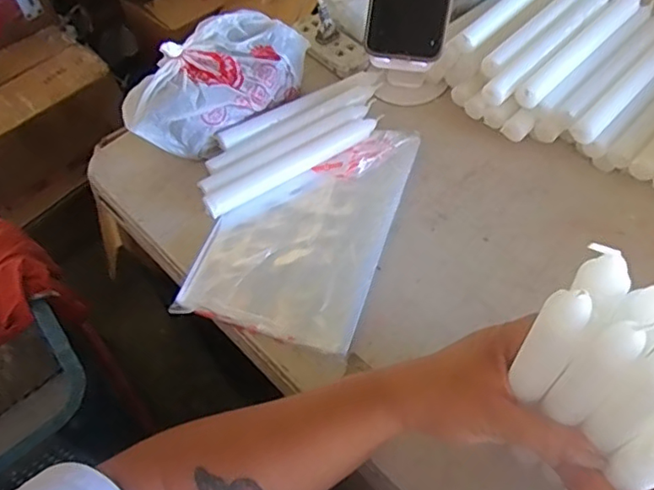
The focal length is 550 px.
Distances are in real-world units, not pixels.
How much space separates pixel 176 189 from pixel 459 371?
0.358m

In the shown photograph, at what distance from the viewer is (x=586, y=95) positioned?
531 mm

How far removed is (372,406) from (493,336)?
8.5 cm

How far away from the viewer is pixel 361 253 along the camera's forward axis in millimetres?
497

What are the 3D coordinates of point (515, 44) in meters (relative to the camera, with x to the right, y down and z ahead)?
(0.186, -0.198, 0.552)

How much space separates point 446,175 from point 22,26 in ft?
4.924

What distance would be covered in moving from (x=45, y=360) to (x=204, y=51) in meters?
0.622

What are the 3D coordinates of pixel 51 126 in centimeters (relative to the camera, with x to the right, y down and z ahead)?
(-61.7, -26.6, 121.9)

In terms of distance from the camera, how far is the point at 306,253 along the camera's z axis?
0.502 metres

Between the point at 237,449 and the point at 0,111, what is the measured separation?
1.145 meters

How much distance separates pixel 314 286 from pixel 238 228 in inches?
3.96

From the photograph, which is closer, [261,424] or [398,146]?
[261,424]

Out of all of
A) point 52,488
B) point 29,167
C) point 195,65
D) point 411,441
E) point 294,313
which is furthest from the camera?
point 29,167

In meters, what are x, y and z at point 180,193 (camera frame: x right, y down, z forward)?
(-0.151, -0.053, 0.565)

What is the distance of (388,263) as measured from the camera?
0.493m

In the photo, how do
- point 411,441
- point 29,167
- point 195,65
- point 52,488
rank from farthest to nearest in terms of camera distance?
point 29,167 → point 195,65 → point 411,441 → point 52,488

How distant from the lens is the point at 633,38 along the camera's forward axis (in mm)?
572

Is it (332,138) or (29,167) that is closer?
(332,138)

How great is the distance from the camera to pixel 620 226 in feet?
1.655

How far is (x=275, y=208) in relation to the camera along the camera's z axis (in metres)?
0.538

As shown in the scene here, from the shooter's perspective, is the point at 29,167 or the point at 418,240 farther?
the point at 29,167

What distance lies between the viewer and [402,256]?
1.634ft

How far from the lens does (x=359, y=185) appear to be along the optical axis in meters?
0.544
